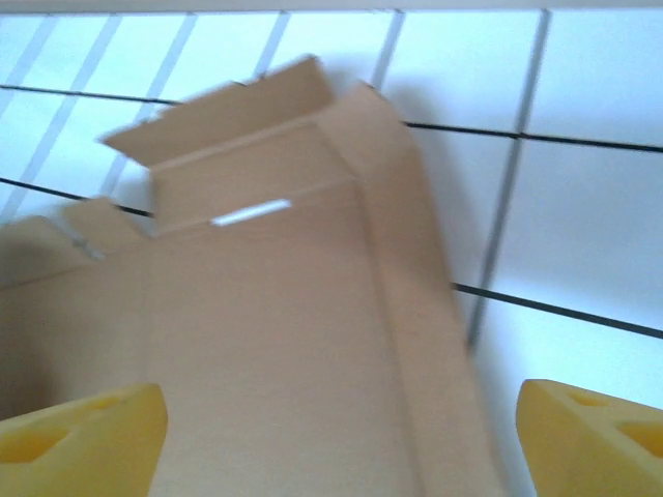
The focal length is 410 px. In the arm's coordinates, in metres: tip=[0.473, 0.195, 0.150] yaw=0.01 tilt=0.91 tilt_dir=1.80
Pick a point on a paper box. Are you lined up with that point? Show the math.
Paper box: at (269, 331)
Where the gripper would land if it went straight down: (410, 417)
Gap right in the picture ≈ -0.080 m
Gap up in the picture ≈ 0.051 m
Picture right, in the arm's axes = (cos(yaw), sin(yaw)) = (cos(0.01), sin(0.01)) = (1.000, 0.010)
Picture up, in the arm's axes = (-sin(yaw), cos(yaw)) = (-0.010, 1.000)
Move = gap right × picture right + gap up × picture up = -0.080 × (1.000, 0.010) + 0.051 × (-0.010, 1.000) = (-0.081, 0.050) m
Goal = tip + move = (0.473, 0.195) + (-0.081, 0.050) = (0.392, 0.245) m
Distance to move = √((-0.081)² + 0.050²) = 0.095 m
Lined up (within 0.02 m)? 0.095 ≥ 0.02, so no
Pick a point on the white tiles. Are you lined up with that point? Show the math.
White tiles: at (580, 207)
Where the gripper would land if it went straight down: (410, 417)
Gap right in the picture ≈ 0.102 m
Gap up in the picture ≈ 0.104 m
Picture right, in the arm's axes = (cos(yaw), sin(yaw)) = (cos(0.01), sin(0.01)) = (1.000, 0.010)
Picture up, in the arm's axes = (-sin(yaw), cos(yaw)) = (-0.010, 1.000)
Move = gap right × picture right + gap up × picture up = 0.102 × (1.000, 0.010) + 0.104 × (-0.010, 1.000) = (0.101, 0.105) m
Goal = tip + move = (0.473, 0.195) + (0.101, 0.105) = (0.574, 0.300) m
Distance to move = √(0.101² + 0.105²) = 0.146 m
Lined up (within 0.02 m)? 0.146 ≥ 0.02, so no
